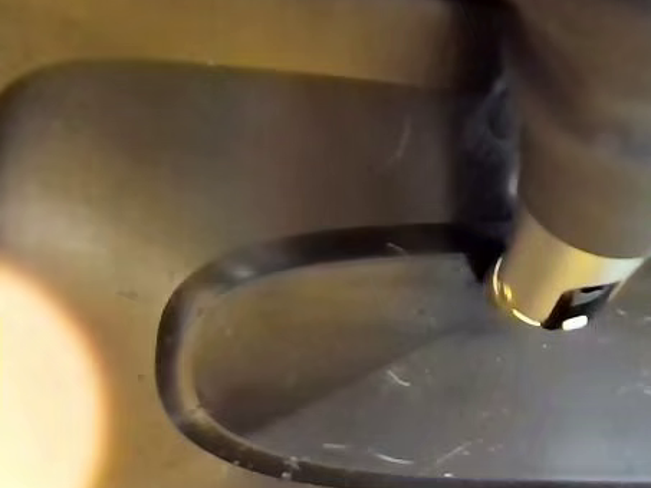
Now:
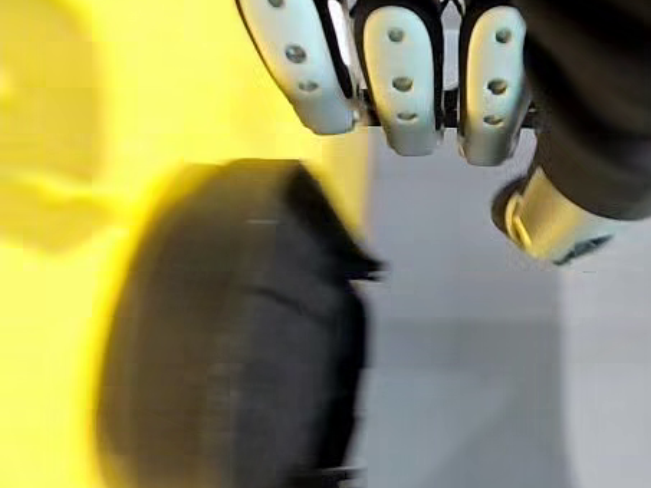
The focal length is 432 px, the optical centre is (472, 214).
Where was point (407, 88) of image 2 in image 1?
moved
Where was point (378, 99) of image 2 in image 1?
moved
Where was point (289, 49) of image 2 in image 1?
moved
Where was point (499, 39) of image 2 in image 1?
moved
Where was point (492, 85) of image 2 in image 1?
moved
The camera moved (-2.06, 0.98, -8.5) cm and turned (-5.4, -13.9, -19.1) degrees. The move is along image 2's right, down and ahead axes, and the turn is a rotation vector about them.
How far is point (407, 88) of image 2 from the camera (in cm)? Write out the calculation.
Same point in image 1: it moved, so can't triangulate
Depth by eye ≈ 10.4 cm
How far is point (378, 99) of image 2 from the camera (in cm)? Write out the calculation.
Same point in image 1: it moved, so can't triangulate
Depth by eye ≈ 10.6 cm
